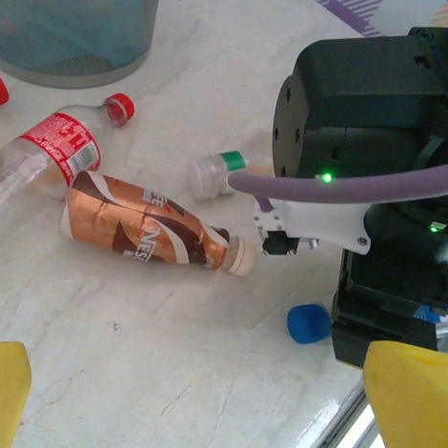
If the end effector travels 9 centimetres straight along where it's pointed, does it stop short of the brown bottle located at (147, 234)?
yes
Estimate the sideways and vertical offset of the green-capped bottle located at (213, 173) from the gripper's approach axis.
2 centimetres to the right, 4 centimetres down
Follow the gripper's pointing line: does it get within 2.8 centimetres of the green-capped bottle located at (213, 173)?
no
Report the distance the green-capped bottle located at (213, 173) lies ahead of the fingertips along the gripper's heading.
26 centimetres
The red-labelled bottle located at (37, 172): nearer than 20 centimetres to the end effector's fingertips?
no
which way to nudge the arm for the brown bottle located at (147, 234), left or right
left
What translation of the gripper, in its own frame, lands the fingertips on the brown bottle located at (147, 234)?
4 centimetres to the left, 6 centimetres down, 19 centimetres forward
